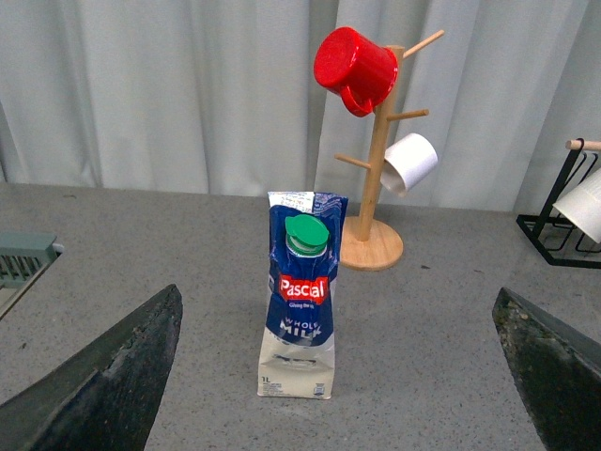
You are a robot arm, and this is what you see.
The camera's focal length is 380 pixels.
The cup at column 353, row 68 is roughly 9.2 cm across.
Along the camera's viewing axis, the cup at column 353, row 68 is 38.8 cm out.
